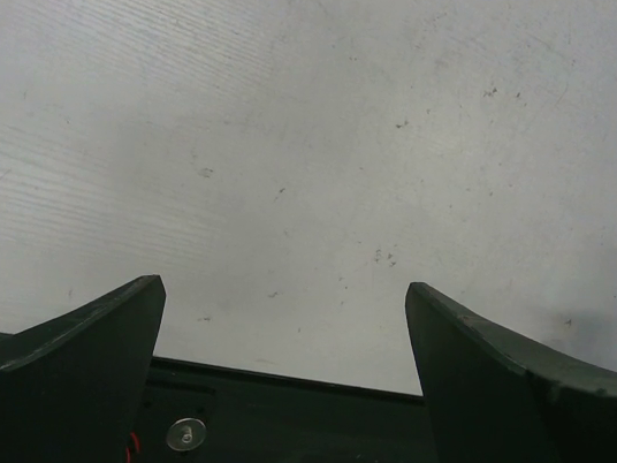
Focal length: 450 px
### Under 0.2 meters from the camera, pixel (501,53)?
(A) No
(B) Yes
(A)

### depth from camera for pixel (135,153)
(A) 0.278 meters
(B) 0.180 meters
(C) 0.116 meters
(A)

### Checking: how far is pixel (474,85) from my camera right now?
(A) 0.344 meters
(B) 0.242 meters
(A)

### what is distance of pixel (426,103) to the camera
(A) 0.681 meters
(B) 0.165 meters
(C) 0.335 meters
(C)

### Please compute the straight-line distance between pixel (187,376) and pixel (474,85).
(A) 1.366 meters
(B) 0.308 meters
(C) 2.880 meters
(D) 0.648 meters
(B)

